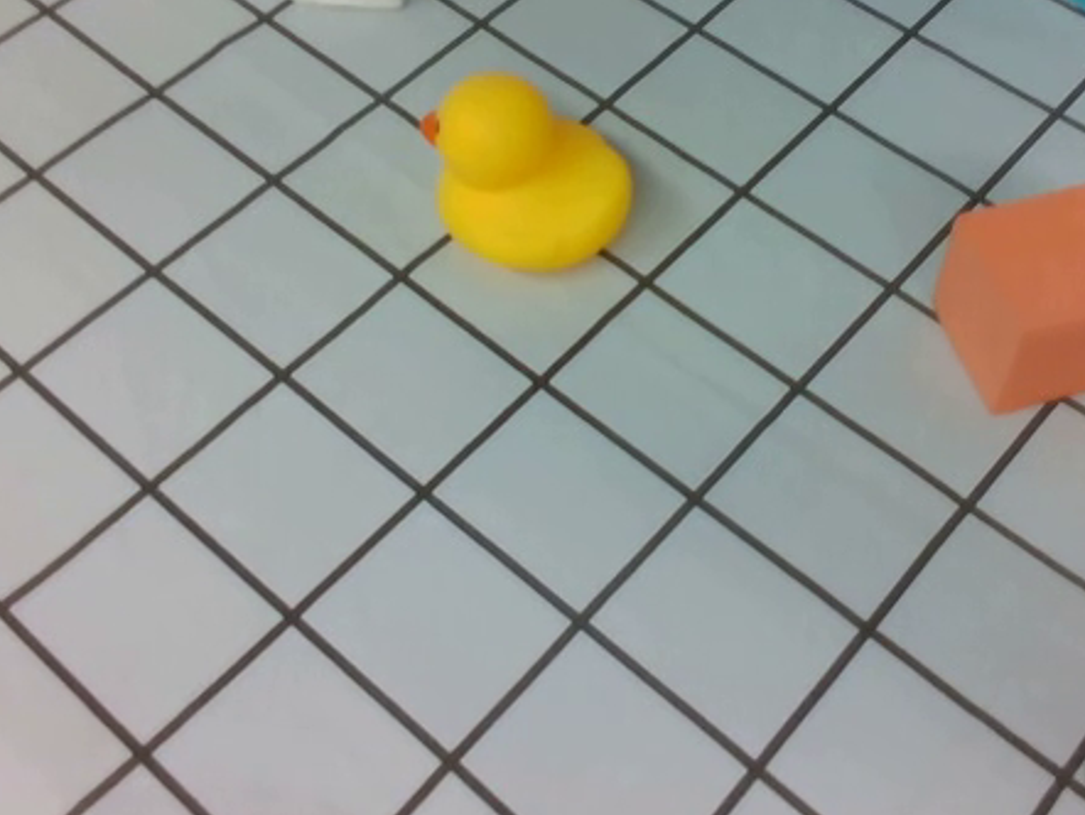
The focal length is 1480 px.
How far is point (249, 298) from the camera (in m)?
0.37
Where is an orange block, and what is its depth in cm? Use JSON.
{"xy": [1049, 283], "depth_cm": 33.4}
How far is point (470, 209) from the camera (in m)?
0.37
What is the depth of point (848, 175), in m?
0.40
